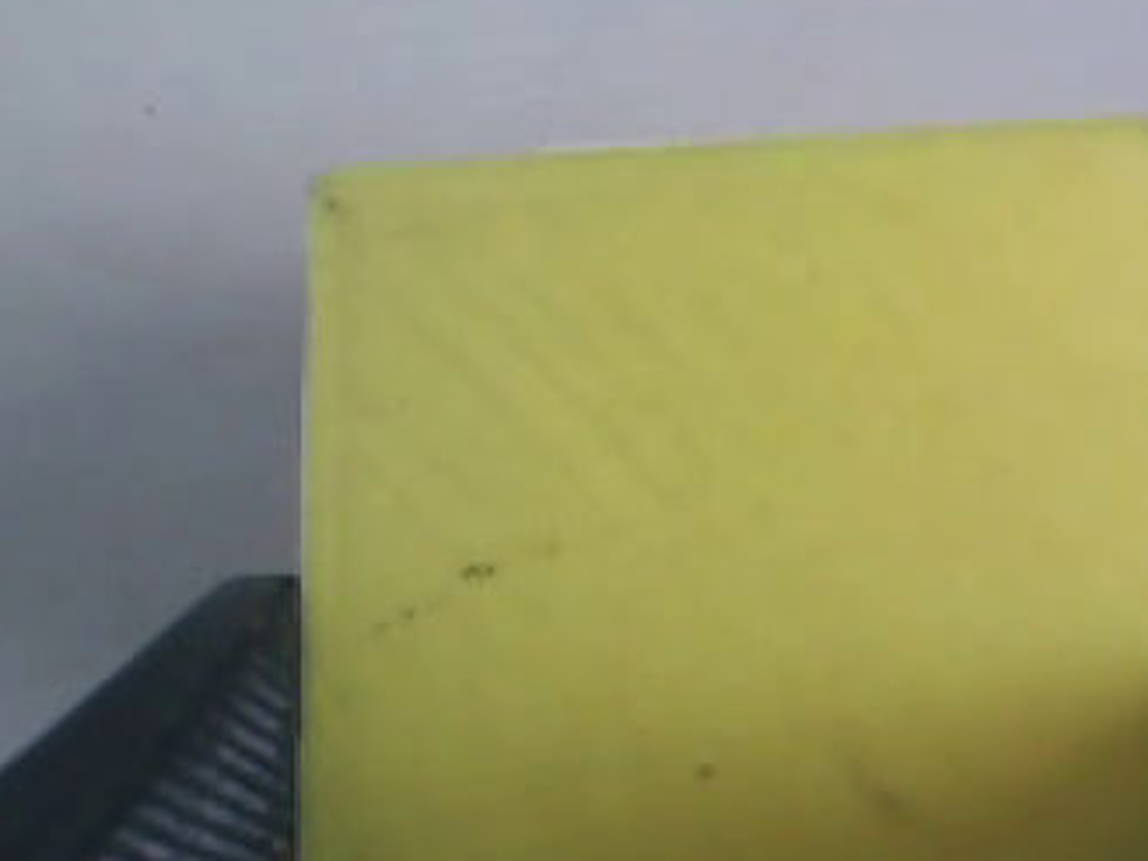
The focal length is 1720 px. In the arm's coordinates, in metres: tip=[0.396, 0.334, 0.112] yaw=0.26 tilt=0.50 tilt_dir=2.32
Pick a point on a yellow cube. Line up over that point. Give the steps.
Yellow cube: at (768, 715)
Where the gripper would land: (765, 701)
Error right in the image ≈ 0.002 m
Error up in the image ≈ 0.001 m
Image right, in the arm's axes = (cos(yaw), sin(yaw)) = (cos(0.26), sin(0.26)) = (0.966, 0.257)
Image up, in the arm's axes = (-sin(yaw), cos(yaw)) = (-0.257, 0.966)
Move = error right × image right + error up × image up = 0.002 × (0.966, 0.257) + 0.001 × (-0.257, 0.966) = (0.002, 0.001) m
Target = tip + move = (0.396, 0.334) + (0.002, 0.001) = (0.398, 0.335) m
Length of the move = √(0.002² + 0.001²) = 0.002 m
Already lined up (within 0.02 m)? 0.002 < 0.02, so yes
